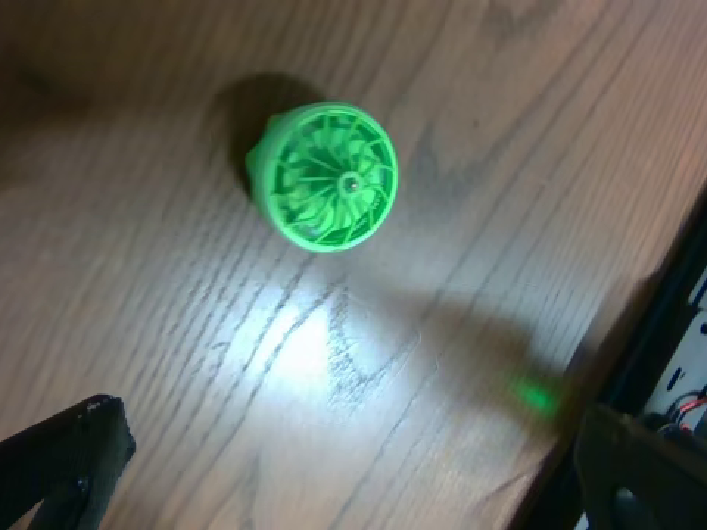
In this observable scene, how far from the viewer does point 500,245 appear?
23.6 cm

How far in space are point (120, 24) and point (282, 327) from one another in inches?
4.75

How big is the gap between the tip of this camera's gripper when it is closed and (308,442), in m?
0.134

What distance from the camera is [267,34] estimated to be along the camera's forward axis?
164 mm

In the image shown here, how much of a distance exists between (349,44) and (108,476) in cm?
15.7

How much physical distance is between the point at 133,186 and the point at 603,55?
0.727 ft

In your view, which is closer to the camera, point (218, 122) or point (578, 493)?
point (218, 122)

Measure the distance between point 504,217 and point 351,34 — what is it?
11.2 cm

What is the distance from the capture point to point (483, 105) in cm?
21.0

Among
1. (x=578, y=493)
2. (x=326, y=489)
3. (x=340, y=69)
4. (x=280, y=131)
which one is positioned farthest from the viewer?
(x=578, y=493)

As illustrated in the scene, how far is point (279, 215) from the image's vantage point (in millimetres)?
157

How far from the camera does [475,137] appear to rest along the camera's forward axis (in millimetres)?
213

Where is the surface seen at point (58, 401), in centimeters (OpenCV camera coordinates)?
(-10.5, 4.8, 16.7)

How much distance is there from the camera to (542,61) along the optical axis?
0.217 meters

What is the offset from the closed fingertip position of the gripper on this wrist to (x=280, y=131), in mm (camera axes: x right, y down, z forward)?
(-22, -77, 58)

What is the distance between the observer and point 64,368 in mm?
165

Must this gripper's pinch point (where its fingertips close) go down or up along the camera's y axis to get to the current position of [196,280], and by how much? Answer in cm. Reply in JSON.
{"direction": "up", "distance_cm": 2.9}

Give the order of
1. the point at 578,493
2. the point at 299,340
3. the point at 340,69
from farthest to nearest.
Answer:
the point at 578,493, the point at 299,340, the point at 340,69

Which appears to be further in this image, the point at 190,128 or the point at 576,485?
the point at 576,485

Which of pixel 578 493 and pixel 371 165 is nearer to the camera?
pixel 371 165

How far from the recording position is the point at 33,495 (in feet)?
0.231

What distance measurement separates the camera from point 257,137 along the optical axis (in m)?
0.172

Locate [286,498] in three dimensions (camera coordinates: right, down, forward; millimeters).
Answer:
(-31, 109, 223)

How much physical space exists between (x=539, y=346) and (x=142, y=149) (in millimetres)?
226

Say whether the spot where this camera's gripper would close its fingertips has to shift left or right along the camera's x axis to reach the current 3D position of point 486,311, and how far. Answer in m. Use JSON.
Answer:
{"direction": "right", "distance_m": 0.070}

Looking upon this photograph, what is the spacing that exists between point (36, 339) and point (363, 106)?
0.471ft

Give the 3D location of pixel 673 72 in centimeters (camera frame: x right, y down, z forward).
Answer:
(17.2, -10.3, 25.7)
